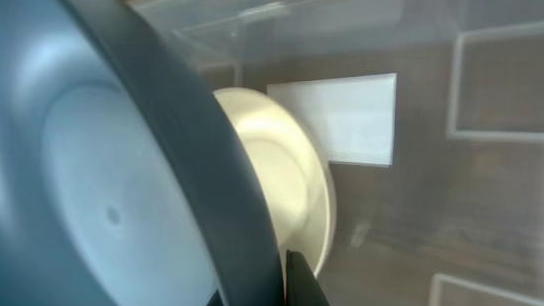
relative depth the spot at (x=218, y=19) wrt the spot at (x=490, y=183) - 0.075 metres
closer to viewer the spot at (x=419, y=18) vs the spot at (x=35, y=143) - the spot at (x=35, y=143)
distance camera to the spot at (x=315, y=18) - 0.303 metres
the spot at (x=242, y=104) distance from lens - 0.286 metres
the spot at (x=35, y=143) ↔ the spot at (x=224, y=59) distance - 0.237 metres
